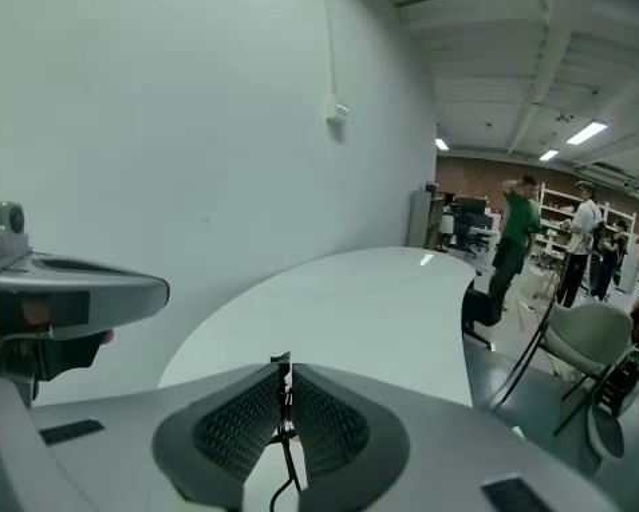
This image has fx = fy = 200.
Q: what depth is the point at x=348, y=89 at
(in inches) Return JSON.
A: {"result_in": 29.2}
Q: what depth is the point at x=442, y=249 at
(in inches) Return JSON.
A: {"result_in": 81.6}
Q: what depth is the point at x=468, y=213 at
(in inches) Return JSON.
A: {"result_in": 119.1}
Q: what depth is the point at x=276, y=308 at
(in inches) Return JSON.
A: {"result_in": 19.1}
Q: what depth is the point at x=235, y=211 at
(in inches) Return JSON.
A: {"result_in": 20.1}
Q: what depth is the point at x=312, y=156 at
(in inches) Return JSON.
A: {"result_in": 26.8}
